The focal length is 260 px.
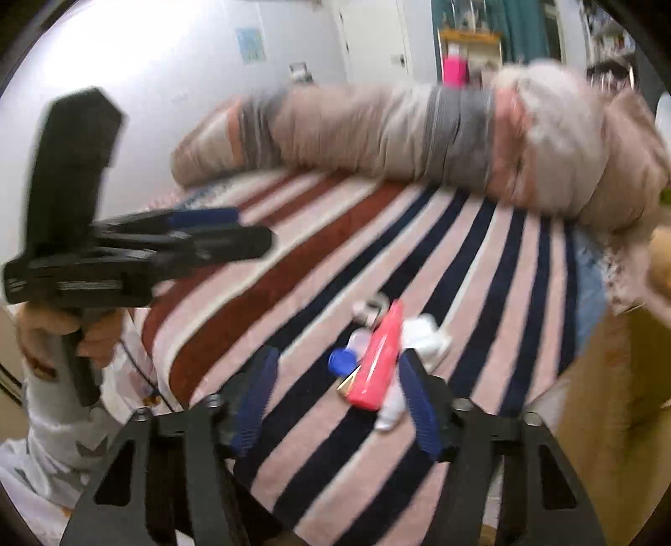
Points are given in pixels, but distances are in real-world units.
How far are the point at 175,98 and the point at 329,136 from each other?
6.465 ft

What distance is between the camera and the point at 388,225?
46.0cm

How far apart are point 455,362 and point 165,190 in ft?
7.740

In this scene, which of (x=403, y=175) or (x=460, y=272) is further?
(x=403, y=175)

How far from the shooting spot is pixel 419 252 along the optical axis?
39.6 cm

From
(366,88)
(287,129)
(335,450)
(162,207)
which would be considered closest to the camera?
(335,450)

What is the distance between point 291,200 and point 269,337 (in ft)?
1.203

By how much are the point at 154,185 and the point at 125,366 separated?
5.654ft

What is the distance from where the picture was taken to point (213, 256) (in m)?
0.108

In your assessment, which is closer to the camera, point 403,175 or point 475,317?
point 475,317

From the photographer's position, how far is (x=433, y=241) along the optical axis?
16.19 inches

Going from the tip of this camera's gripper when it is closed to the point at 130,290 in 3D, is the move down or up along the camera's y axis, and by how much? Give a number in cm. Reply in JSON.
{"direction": "up", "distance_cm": 3.5}

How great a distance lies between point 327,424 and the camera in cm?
23.4

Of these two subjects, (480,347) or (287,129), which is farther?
(287,129)

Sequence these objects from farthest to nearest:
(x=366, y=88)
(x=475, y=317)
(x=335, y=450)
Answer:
1. (x=366, y=88)
2. (x=475, y=317)
3. (x=335, y=450)

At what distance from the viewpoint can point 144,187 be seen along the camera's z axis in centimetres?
158.8

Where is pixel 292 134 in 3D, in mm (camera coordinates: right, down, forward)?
(-113, -407, 601)

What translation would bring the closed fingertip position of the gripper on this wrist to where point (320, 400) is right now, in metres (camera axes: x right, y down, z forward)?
(-0.016, 0.083, 0.124)

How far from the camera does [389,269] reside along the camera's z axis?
1.233ft

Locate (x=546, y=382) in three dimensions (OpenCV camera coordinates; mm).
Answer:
(245, 111, 208)

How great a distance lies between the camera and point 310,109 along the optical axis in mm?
545

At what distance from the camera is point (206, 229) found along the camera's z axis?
0.109 metres

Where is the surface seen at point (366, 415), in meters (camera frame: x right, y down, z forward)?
(0.032, 0.129, 0.236)

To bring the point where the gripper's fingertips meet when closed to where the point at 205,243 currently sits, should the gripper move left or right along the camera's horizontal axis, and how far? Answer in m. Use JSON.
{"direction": "left", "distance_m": 0.058}

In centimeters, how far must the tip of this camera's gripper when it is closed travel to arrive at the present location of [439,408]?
6.3

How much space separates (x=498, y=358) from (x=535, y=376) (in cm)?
5.6

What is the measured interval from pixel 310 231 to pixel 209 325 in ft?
0.807
